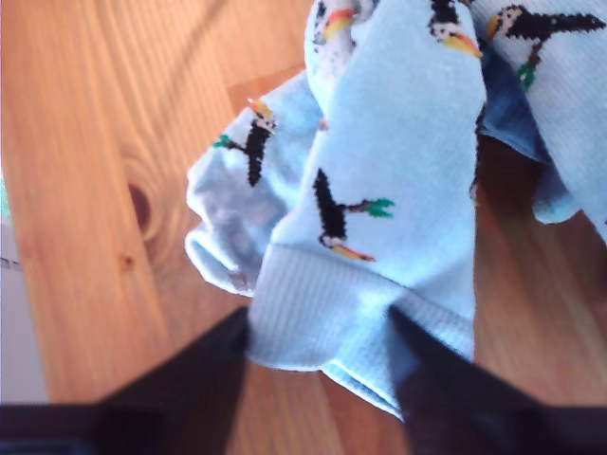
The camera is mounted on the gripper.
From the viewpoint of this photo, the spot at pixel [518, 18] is 11.1 cm away.
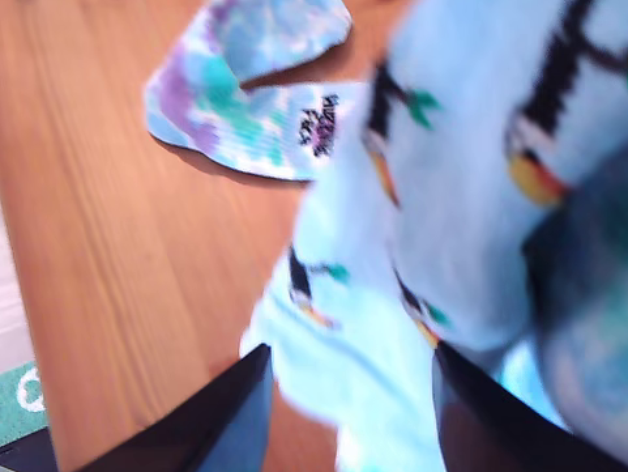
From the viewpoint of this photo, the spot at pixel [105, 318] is 34.8 cm away.
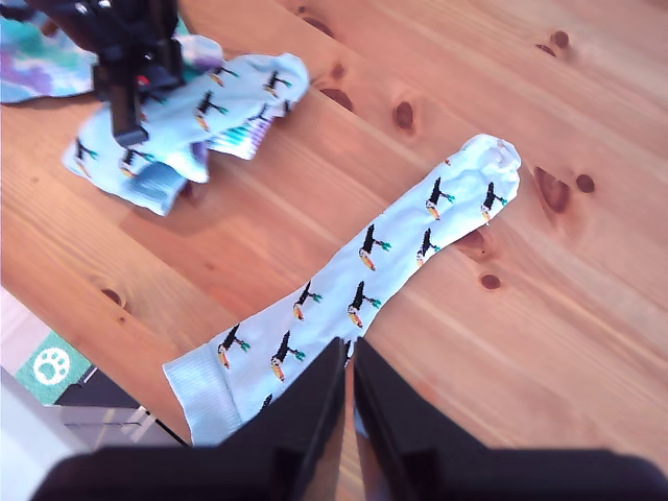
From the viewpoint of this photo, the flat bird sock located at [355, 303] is 32.7 cm away.
